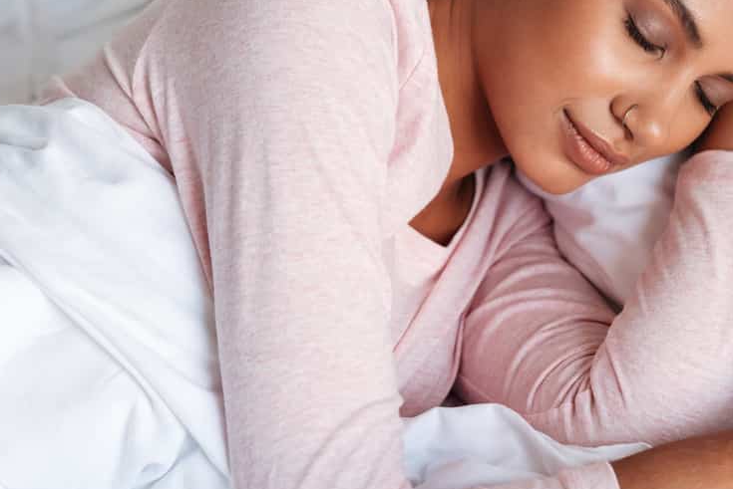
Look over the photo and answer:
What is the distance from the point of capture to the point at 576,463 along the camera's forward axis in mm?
1012

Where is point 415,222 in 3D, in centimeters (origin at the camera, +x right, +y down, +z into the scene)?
(5, -2, 129)

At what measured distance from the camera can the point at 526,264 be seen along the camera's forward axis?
1307mm

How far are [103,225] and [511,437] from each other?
13.6 inches

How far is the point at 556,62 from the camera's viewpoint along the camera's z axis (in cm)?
109

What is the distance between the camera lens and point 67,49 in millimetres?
1595

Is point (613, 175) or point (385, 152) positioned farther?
point (613, 175)

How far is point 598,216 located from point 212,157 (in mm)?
457

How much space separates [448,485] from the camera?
99 centimetres

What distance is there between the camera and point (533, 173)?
1.16 meters

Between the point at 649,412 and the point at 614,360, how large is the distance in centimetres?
5

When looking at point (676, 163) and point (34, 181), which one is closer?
point (34, 181)

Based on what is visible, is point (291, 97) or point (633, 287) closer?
point (291, 97)

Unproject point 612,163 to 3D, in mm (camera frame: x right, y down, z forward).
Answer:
(205, -67, 1142)

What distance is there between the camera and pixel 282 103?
921 millimetres

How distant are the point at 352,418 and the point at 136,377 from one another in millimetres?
167

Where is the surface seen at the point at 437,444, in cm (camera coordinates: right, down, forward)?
(5, 15, 105)

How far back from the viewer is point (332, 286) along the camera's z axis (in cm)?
90

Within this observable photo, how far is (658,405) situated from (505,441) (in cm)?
15

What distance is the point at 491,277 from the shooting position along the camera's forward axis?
1.31 meters

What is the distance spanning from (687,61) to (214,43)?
0.37m
